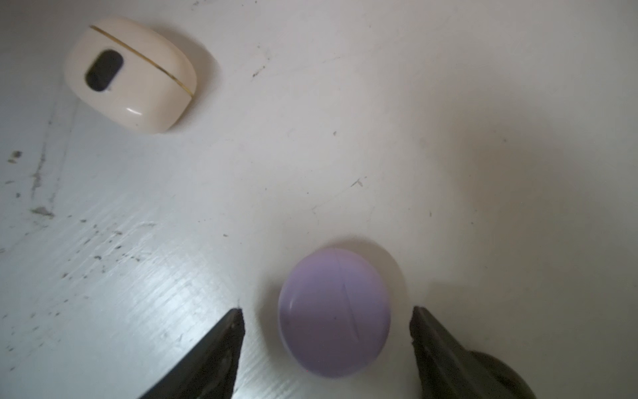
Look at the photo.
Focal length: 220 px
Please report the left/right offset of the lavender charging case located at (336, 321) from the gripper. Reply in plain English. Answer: About 0.5 cm right, I think.
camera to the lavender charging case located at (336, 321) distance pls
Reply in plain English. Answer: Depth: 9.2 cm.
